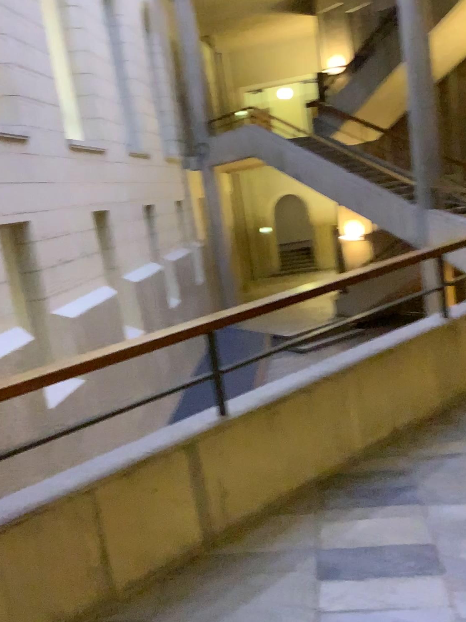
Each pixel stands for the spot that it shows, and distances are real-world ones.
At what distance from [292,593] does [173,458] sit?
27.9 inches

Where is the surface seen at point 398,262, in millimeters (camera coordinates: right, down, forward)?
(943, -278, 3809)

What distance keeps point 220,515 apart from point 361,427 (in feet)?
3.34

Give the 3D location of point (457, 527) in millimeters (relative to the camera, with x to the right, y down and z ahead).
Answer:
(891, 856, 2609)

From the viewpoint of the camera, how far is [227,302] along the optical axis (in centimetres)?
321

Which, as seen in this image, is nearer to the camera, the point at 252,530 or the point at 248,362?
the point at 252,530

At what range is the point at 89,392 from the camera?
97.9 inches

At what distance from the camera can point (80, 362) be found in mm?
2418

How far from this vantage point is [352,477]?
321 centimetres

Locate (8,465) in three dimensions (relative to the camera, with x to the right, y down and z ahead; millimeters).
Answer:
(-801, 549, 2334)

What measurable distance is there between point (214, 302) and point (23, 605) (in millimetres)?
1556

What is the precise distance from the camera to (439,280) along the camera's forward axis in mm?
4137

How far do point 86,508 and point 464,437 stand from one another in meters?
2.05

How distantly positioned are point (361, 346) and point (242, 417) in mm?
1028

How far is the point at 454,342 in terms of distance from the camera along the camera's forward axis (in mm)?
4143

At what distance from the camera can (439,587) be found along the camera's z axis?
7.38 feet

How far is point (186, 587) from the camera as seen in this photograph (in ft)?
8.11

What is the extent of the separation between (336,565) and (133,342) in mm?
1145

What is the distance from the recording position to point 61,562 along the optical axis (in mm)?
2352
